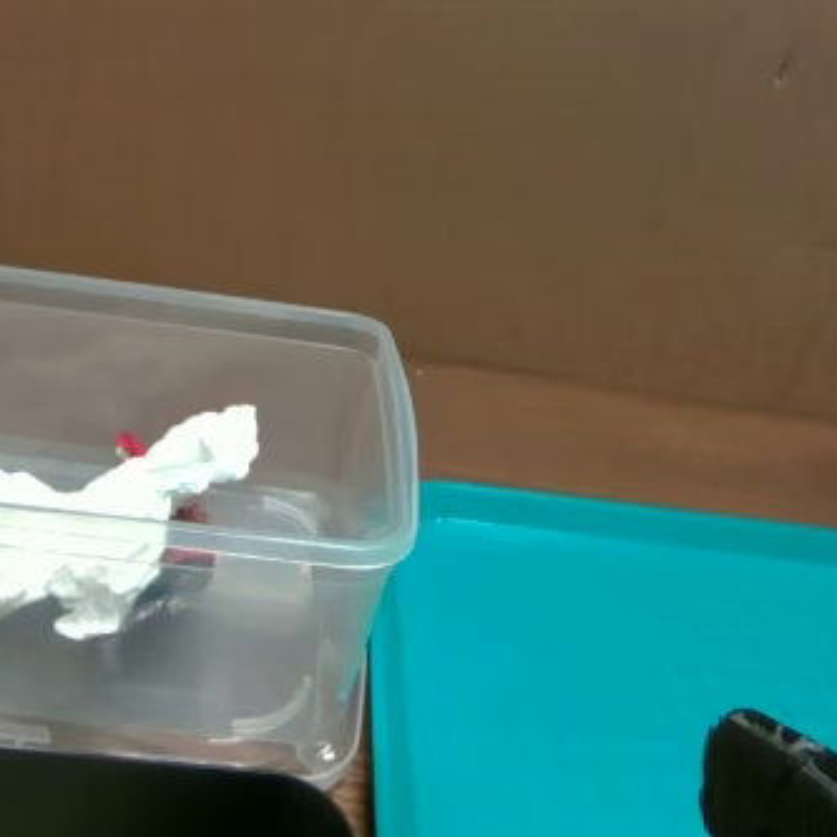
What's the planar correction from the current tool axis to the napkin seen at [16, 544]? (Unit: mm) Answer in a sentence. It's 86 mm to the left and 53 mm down in the gripper's frame.
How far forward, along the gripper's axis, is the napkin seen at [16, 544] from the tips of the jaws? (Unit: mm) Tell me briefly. 127 mm more.
